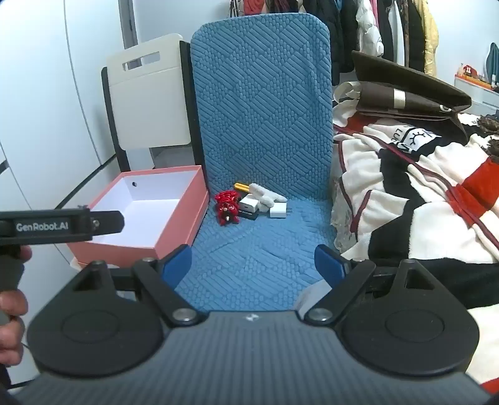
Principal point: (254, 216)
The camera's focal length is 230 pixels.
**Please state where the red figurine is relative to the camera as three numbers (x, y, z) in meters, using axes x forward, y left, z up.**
(0.620, 0.073, -0.014)

